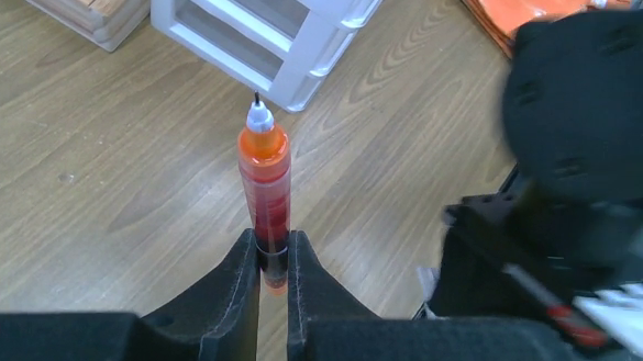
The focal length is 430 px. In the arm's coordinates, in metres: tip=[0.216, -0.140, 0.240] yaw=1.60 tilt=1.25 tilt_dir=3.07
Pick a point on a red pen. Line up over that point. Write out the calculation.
Red pen: pixel (265, 187)
Where the gripper would land: (208, 300)
Offset right in the image ≈ -0.017 m, ignoring height (the point only appears right of the landing spot because of the viewpoint)
Offset up in the image ≈ -0.003 m
Image right, in the arm's axes = (cos(yaw), sin(yaw)) = (cos(1.60), sin(1.60)) = (-0.029, 1.000)
Image up, in the arm's axes = (-sin(yaw), cos(yaw)) = (-1.000, -0.029)
Move = offset right × image right + offset up × image up = -0.017 × (-0.029, 1.000) + (-0.003) × (-1.000, -0.029) = (0.003, -0.017) m
New position = tip + move = (0.216, -0.140) + (0.003, -0.017) = (0.219, -0.157) m
Length of the move = √(0.003² + (-0.017)²) = 0.017 m
Lined up already (within 0.02 m)? 0.017 < 0.02, so yes
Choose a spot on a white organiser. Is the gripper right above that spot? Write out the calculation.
White organiser: pixel (291, 10)
Where the gripper would land: (208, 300)
Offset right in the image ≈ 0.036 m
Offset up in the image ≈ 0.207 m
Image right, in the arm's axes = (cos(yaw), sin(yaw)) = (cos(1.60), sin(1.60)) = (-0.029, 1.000)
Image up, in the arm's axes = (-sin(yaw), cos(yaw)) = (-1.000, -0.029)
Move = offset right × image right + offset up × image up = 0.036 × (-0.029, 1.000) + 0.207 × (-1.000, -0.029) = (-0.208, 0.030) m
New position = tip + move = (0.216, -0.140) + (-0.208, 0.030) = (0.008, -0.110) m
Length of the move = √((-0.208)² + 0.030²) = 0.210 m
Lined up (within 0.02 m)? 0.210 ≥ 0.02, so no
